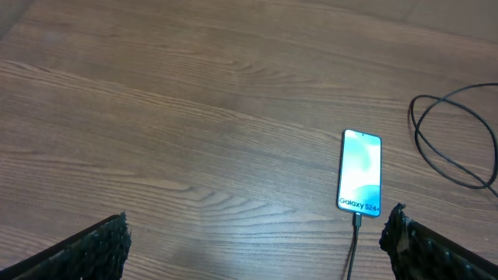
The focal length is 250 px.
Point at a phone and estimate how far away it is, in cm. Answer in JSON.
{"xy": [360, 177], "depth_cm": 45.9}
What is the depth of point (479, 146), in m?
0.518
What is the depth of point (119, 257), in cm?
8.6
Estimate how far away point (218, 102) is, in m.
0.501
